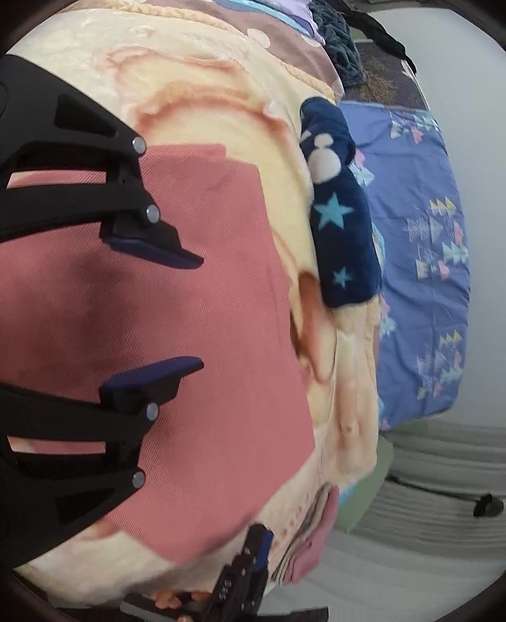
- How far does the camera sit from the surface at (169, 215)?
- 162 mm.
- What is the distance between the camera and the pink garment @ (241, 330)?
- 219 mm.
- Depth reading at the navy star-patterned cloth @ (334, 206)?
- 302 mm.
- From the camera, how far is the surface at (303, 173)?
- 284 mm.
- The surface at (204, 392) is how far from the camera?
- 191 mm.
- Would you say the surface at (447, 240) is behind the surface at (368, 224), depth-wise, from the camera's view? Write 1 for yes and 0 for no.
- 1
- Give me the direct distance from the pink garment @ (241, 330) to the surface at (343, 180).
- 262 mm.
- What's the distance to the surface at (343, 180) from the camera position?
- 294 mm.
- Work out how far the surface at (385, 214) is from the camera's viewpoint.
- 764 mm.
